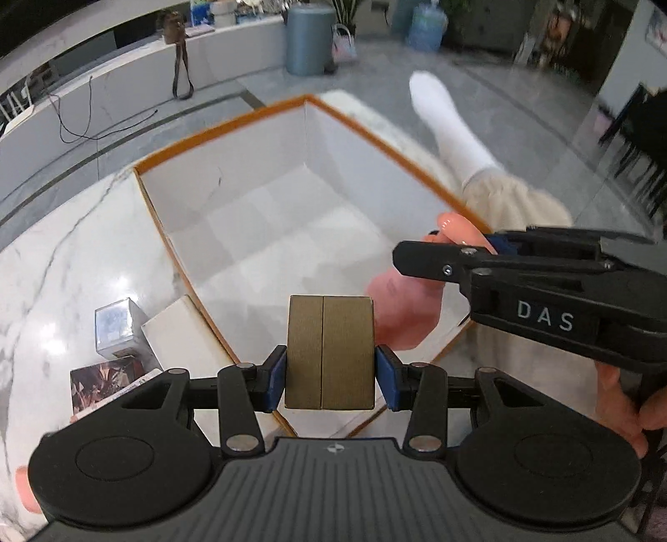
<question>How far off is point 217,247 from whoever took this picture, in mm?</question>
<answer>315 millimeters</answer>
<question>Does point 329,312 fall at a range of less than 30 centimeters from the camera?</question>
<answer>yes</answer>
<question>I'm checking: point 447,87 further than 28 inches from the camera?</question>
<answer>yes</answer>
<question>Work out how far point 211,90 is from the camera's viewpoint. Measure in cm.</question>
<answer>126.2 centimeters</answer>
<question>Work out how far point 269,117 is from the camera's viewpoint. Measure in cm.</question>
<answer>28.4 centimeters</answer>
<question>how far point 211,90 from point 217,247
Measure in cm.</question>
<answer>140.0 centimeters</answer>
